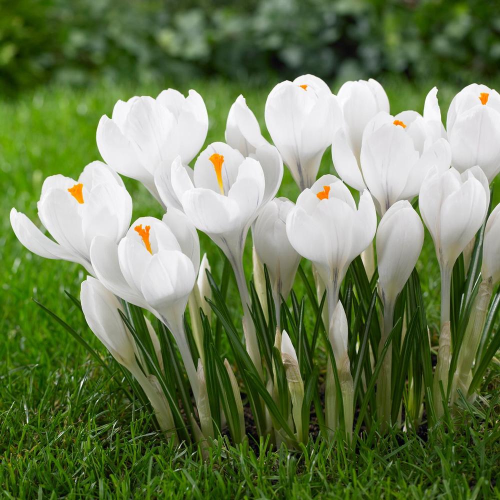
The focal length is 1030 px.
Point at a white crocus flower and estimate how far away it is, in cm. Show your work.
Location: (450, 238)
Endpoints: (438, 414), (456, 170)
Size in pixels = sqrt((456 - 438)^2 + (414 - 170)^2) = 245 px
Real size: about 11.2 cm
Distance from the camera = focal length * real size / size in pixels = 1030 * 11.2 / 245 = 47.1 cm
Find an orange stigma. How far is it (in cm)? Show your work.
Location: (218, 169)
Endpoints: (215, 153), (222, 194)
Size in pixels = sqrt((222 - 215)^2 + (194 - 153)^2) = 42 px
Real size: about 1.9 cm
Distance from the camera = focal length * real size / size in pixels = 1030 * 1.9 / 42 = 46.6 cm
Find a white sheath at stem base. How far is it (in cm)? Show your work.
Location: (472, 340)
Endpoints: (452, 403), (488, 280)
Size in pixels = sqrt((488 - 452)^2 + (403 - 280)^2) = 128 px
Real size: about 6.4 cm
Distance from the camera = focal length * real size / size in pixels = 1030 * 6.4 / 128 = 51.5 cm
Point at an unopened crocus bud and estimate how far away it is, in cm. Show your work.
Location: (276, 247)
Endpoints: (271, 200), (278, 322)
Size in pixels = sqrt((278 - 271)^2 + (322 - 200)^2) = 122 px
Real size: about 6.0 cm
Distance from the camera = focal length * real size / size in pixels = 1030 * 6.0 / 122 = 50.7 cm
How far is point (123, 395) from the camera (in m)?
0.610
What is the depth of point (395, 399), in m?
0.532
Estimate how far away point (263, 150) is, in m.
0.505
